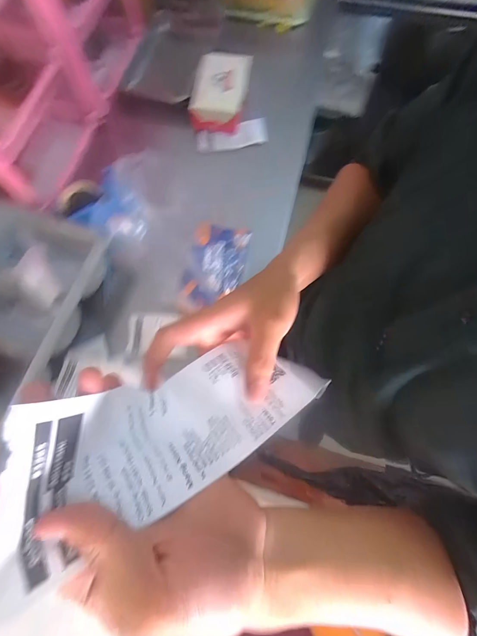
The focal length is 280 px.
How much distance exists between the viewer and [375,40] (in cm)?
115.2

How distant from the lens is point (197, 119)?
2.126 feet

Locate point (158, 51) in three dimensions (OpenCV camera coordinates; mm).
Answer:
(-228, -751, 765)

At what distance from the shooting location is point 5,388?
505mm

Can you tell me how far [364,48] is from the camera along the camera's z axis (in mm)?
1153

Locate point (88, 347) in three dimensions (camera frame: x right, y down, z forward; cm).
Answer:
(-29.8, 5.7, 54.6)

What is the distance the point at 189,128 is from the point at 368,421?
2.459ft

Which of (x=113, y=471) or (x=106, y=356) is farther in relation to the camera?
(x=106, y=356)

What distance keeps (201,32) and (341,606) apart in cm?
114.2

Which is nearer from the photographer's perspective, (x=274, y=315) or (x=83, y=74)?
(x=274, y=315)

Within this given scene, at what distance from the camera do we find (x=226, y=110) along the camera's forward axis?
65.0 cm

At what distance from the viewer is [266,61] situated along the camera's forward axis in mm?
668

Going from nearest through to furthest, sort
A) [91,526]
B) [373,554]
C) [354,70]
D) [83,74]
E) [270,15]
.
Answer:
1. [91,526]
2. [373,554]
3. [83,74]
4. [270,15]
5. [354,70]

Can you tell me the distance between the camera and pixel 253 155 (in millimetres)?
706

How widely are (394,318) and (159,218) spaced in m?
0.653

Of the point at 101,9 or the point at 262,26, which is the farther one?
the point at 262,26

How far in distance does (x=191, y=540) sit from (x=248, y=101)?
2.718 feet

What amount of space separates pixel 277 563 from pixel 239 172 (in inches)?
30.23

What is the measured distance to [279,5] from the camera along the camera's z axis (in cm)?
72.3

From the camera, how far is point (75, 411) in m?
0.135

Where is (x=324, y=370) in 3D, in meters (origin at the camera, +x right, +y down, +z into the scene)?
(0.096, 0.058, 0.320)

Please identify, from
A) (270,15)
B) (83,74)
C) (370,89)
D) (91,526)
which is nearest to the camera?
(91,526)

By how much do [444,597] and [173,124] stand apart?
89.0 centimetres
